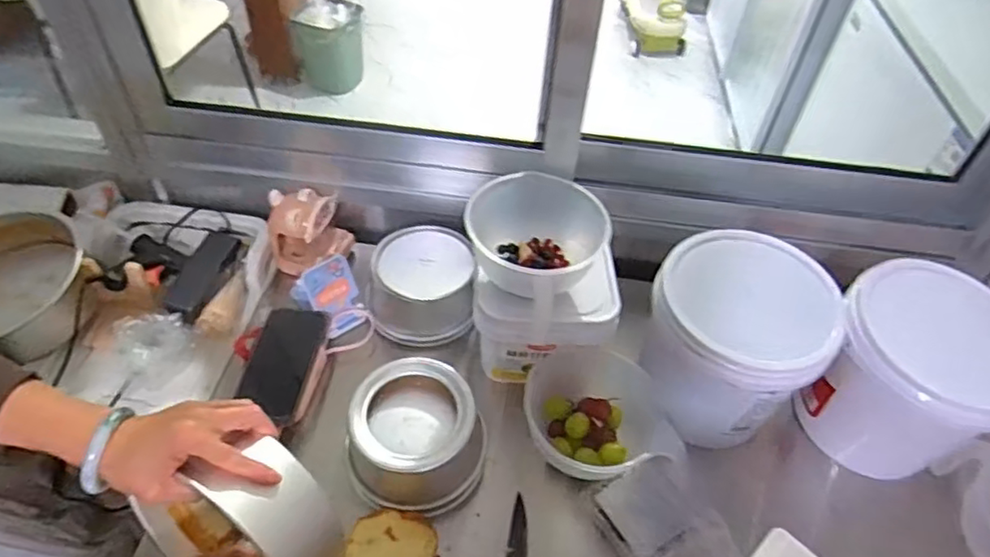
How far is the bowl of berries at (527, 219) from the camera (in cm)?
73.1
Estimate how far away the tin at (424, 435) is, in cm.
70.7
